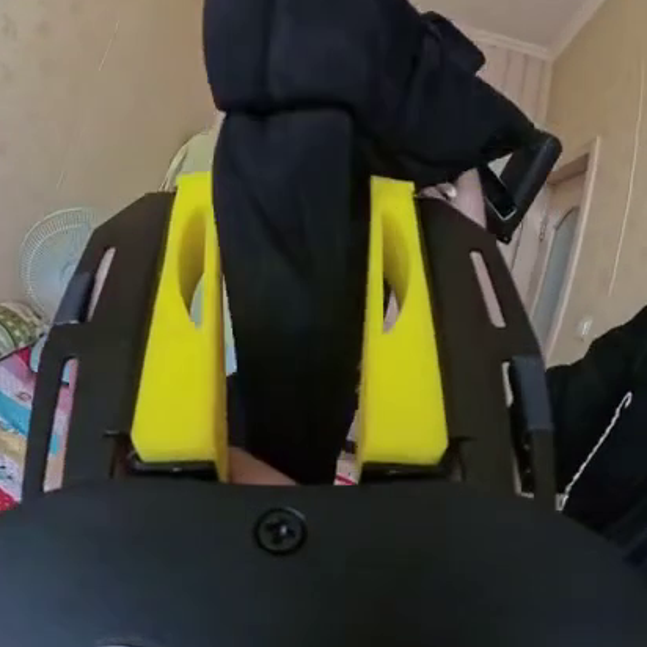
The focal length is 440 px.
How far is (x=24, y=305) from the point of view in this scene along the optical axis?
7.664 ft

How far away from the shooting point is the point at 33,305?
2371mm

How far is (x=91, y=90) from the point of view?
7.163ft

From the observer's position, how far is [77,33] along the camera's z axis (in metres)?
1.857

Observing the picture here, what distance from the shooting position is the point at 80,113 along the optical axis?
2201mm

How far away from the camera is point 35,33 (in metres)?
1.600

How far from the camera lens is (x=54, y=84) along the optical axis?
1.893 m

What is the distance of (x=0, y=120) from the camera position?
1.685 meters

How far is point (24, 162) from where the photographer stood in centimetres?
196.5
